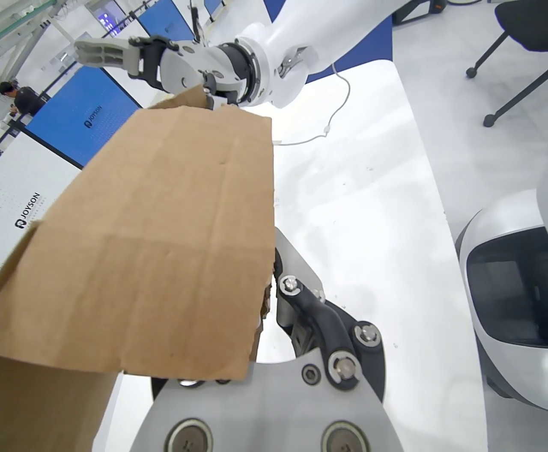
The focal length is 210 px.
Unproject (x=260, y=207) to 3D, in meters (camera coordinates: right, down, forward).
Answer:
(-0.002, -0.009, 0.077)

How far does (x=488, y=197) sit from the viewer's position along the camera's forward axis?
837 mm

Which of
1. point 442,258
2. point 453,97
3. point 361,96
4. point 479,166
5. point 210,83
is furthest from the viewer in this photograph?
point 453,97

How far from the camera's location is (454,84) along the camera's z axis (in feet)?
3.761

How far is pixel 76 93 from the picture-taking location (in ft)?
7.482

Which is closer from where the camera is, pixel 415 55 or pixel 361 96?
pixel 361 96

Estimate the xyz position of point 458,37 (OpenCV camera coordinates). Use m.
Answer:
(1.410, -1.430, 1.293)

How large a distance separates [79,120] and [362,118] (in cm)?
329.3

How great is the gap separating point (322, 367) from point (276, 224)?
361 mm

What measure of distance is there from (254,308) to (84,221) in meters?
0.059

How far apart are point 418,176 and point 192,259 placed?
0.405 metres

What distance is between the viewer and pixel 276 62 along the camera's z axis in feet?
0.817

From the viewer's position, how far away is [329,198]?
1.289 ft

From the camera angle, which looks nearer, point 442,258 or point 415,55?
point 442,258

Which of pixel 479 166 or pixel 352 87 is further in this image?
pixel 479 166

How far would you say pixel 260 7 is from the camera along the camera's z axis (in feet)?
11.847

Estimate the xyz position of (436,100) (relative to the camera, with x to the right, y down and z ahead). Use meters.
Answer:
(1.023, -0.789, 1.155)

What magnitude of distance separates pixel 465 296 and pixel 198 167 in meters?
0.341

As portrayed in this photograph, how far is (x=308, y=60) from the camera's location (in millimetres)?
275

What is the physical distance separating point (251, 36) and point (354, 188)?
0.280 meters

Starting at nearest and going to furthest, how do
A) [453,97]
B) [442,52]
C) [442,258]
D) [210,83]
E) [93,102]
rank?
[210,83] → [442,258] → [453,97] → [442,52] → [93,102]

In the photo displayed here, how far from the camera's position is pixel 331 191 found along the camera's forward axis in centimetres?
39.7

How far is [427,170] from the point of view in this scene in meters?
0.335
